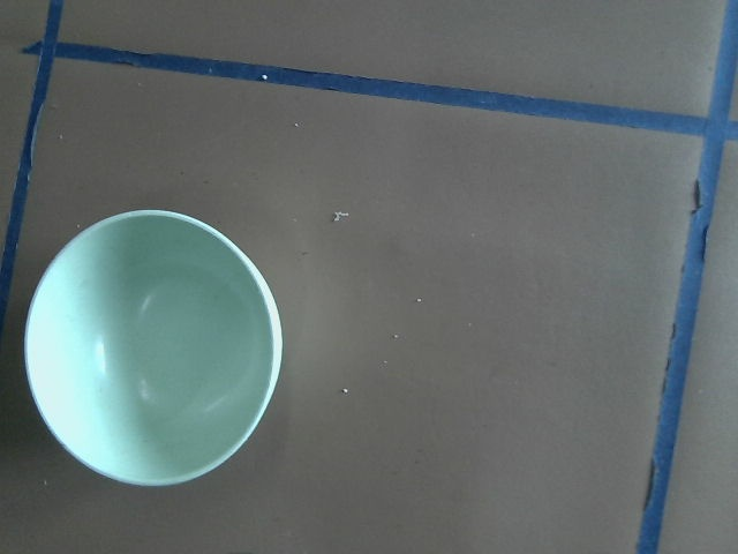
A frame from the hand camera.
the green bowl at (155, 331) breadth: 5.3 inches
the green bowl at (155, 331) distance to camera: 12.3 inches
